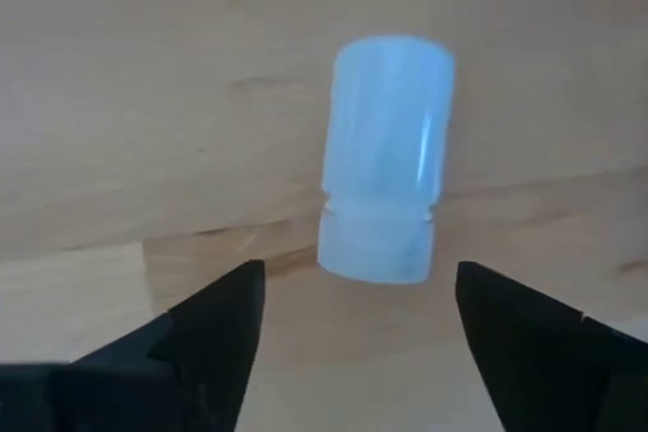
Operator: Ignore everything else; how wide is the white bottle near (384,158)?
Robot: roughly 3.3 cm
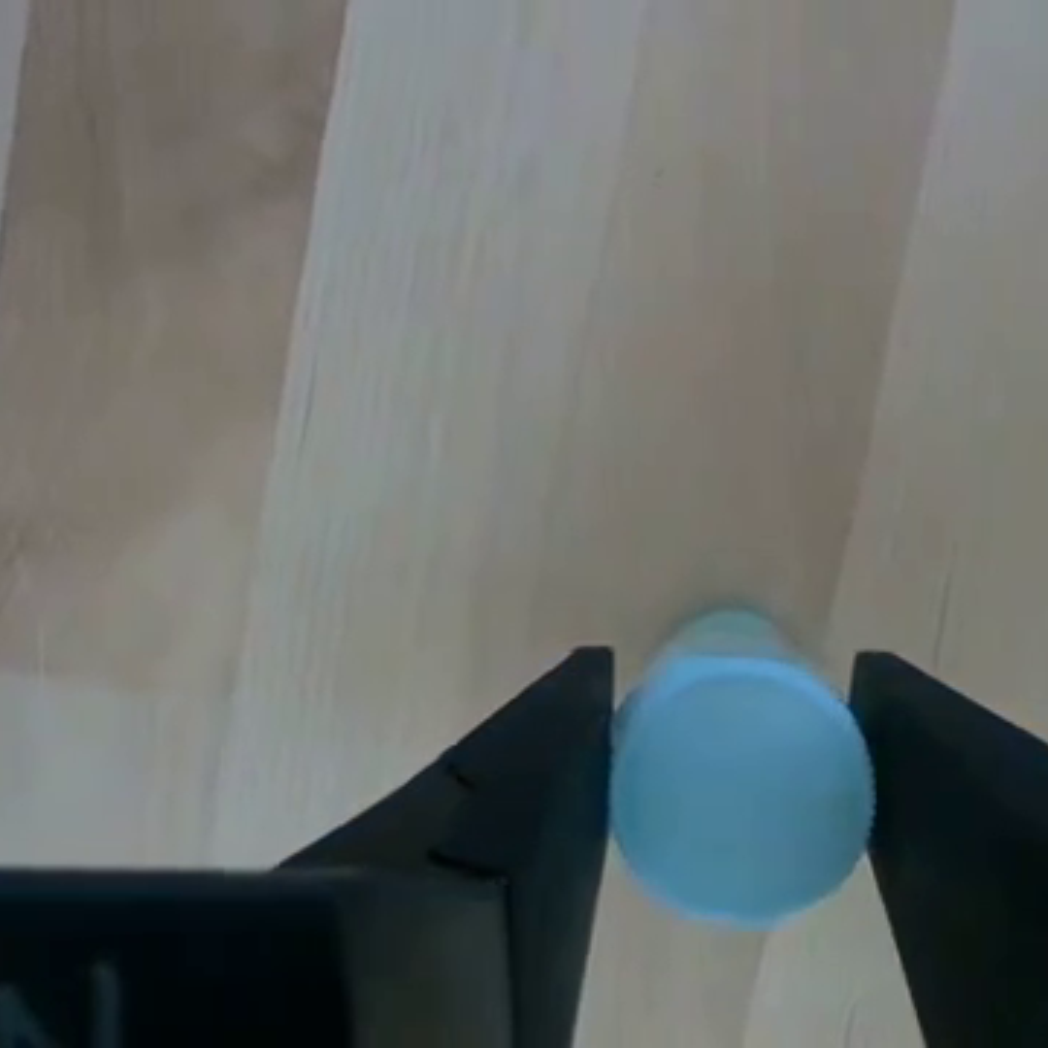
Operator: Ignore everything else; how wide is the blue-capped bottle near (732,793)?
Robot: roughly 2.6 cm
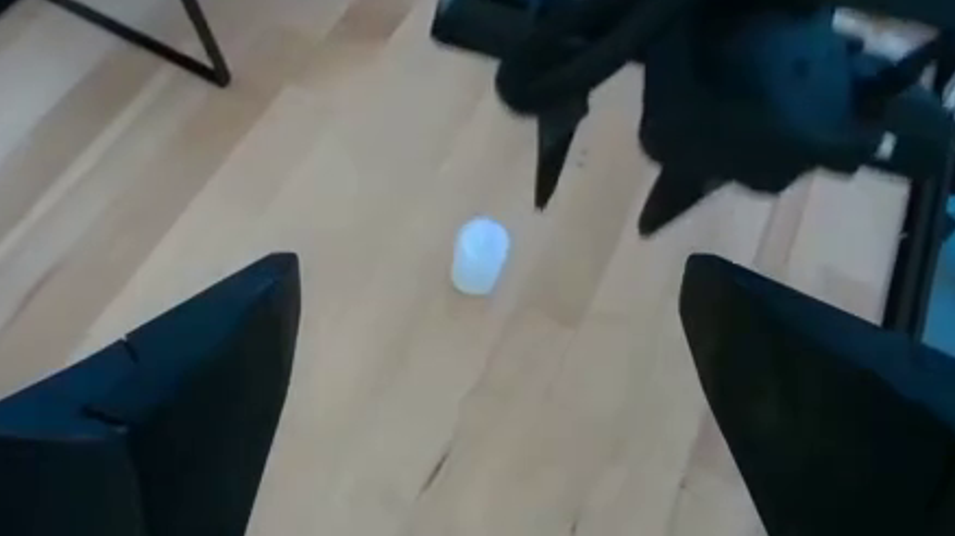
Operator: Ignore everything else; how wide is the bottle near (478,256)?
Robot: roughly 3.5 cm
